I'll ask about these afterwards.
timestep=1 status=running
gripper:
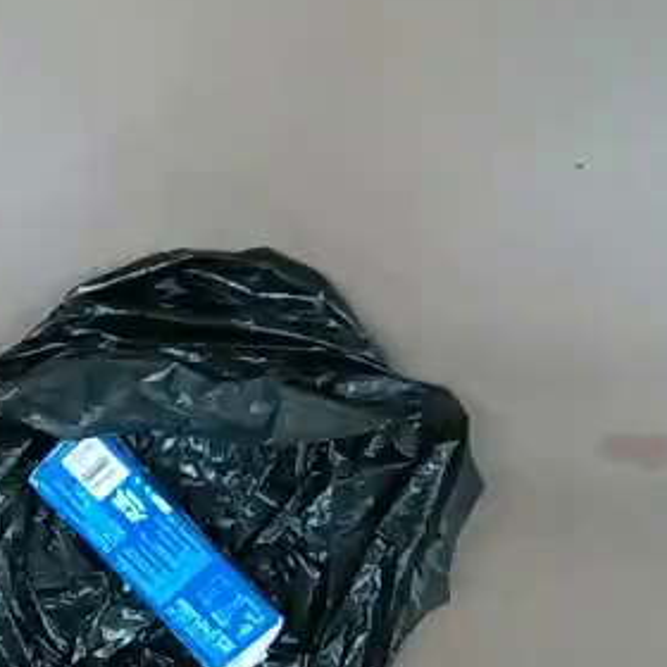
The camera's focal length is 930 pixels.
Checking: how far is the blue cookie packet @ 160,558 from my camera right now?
Looks like 57.2 cm.
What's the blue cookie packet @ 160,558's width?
I'd estimate 5.6 cm.
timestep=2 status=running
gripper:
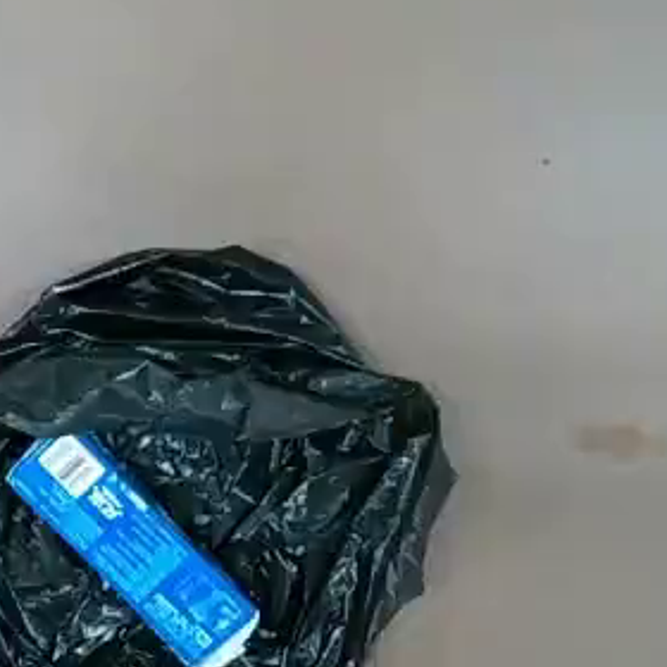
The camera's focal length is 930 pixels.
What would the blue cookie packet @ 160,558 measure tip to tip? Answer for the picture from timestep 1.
That's around 18.9 cm.
